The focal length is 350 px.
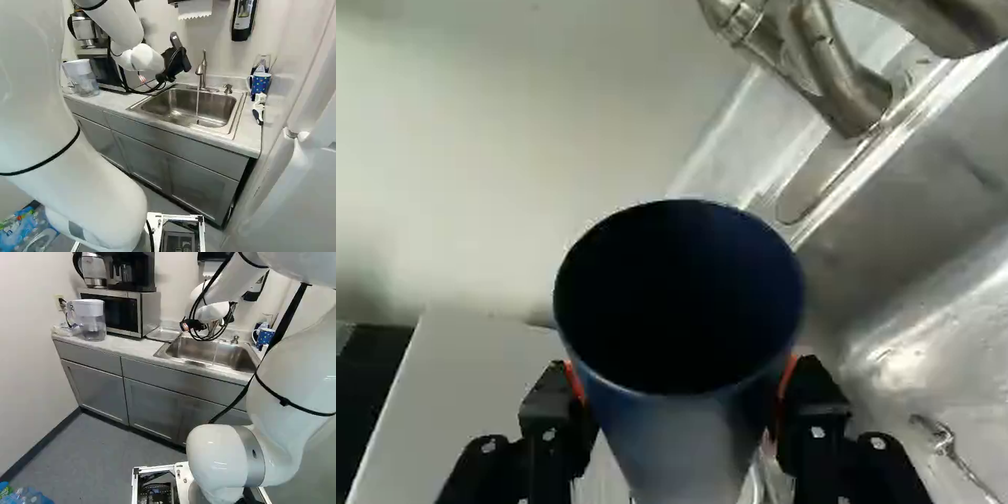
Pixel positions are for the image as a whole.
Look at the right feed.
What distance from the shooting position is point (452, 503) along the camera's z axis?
97 mm

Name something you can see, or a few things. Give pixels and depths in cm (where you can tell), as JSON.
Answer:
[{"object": "spoon", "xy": [985, 485], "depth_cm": 32.6}, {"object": "dark blue cup", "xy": [682, 429]}]

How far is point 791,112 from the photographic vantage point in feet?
1.356

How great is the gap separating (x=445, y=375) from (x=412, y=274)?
0.193 m

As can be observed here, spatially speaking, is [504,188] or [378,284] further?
[378,284]

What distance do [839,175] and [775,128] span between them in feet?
0.364

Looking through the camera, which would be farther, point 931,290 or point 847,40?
point 931,290

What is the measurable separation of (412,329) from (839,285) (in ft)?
1.847

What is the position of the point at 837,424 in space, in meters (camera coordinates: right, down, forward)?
(0.058, 0.061, 0.118)

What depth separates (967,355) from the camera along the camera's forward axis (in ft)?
1.239

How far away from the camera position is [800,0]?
0.624ft

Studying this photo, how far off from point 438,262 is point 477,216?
111 millimetres

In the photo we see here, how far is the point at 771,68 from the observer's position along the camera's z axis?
29.8 centimetres

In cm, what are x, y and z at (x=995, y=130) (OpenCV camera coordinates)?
(28.0, -10.5, 30.4)

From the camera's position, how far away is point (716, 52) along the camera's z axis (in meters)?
0.392

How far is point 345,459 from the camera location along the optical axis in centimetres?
34.3

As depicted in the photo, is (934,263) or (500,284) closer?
(934,263)

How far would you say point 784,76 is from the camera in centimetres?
30.0
